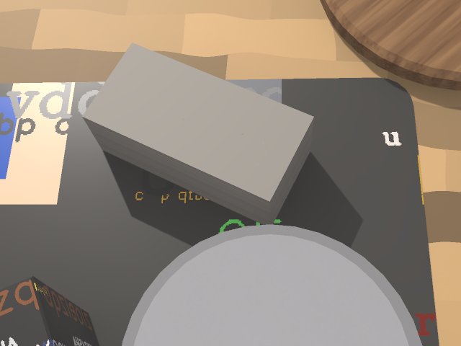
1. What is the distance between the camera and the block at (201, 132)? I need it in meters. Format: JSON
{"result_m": 0.256}
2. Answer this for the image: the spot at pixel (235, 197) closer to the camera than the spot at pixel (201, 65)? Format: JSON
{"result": true}
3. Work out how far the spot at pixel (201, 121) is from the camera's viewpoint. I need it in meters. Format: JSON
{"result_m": 0.258}
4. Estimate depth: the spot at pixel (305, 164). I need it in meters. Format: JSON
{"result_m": 0.283}
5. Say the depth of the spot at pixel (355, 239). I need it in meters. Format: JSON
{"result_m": 0.267}
